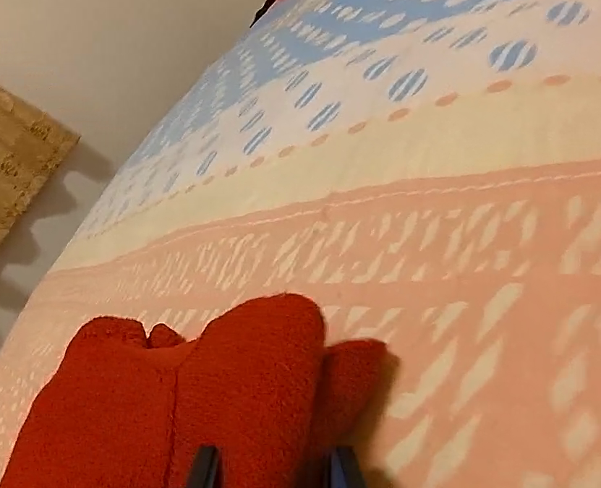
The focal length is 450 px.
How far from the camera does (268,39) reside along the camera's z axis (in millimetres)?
809

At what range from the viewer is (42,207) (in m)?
1.486

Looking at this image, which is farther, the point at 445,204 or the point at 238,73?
the point at 238,73

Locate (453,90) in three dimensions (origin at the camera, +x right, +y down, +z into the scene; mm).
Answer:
(87, -92, 237)

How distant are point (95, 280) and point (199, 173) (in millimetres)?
168

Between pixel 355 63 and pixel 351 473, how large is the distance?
34.1 centimetres

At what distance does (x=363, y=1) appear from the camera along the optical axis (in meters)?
0.558

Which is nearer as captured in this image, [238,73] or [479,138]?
[479,138]

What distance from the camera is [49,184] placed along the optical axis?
1511 mm

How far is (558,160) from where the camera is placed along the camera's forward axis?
0.158 meters

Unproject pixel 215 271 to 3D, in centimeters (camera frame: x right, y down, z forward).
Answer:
(-5.2, 1.6, 27.0)

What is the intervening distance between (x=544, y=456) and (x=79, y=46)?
2012 mm

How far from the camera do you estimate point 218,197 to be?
0.351 metres

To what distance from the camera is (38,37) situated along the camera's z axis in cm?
146.8

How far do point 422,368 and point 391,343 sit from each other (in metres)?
0.017

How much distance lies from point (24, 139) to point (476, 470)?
1.737m

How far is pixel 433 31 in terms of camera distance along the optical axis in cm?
32.2

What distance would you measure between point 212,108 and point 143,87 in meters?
1.388

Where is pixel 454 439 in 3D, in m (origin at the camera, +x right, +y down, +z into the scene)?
(0.045, 0.054, 0.113)

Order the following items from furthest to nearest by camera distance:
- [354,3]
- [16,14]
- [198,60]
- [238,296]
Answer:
1. [198,60]
2. [16,14]
3. [354,3]
4. [238,296]

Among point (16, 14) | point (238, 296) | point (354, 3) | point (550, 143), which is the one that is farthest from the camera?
point (16, 14)

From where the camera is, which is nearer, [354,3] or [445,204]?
[445,204]

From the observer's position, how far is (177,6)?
1.925 meters
